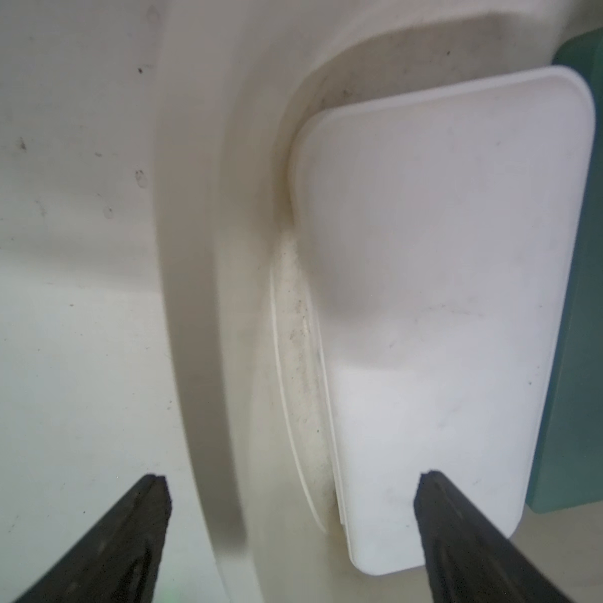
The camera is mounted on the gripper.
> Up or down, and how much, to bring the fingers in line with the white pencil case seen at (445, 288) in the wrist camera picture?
1.5 inches up.
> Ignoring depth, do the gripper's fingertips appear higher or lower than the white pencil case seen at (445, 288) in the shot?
Lower.
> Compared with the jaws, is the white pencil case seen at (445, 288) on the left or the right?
Right.
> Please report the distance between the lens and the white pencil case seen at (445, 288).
~4.5 inches.
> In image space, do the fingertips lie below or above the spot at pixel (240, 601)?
Above.
